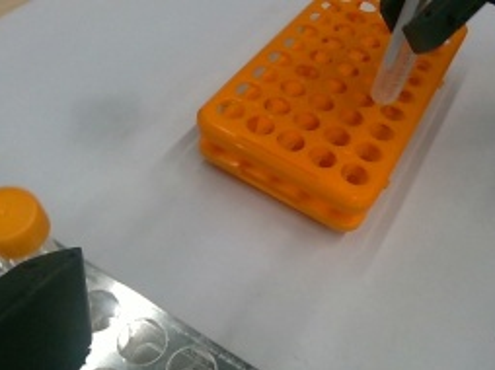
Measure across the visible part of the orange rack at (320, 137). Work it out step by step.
Actual size ≈ 12.3 cm
Opposite edges: (259, 52), (411, 135)
Size in pixels = √((411 - 259)² + (135 - 52)²) = 173 px
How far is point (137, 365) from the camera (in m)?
0.162
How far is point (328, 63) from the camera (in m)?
0.312
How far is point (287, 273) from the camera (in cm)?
27.3
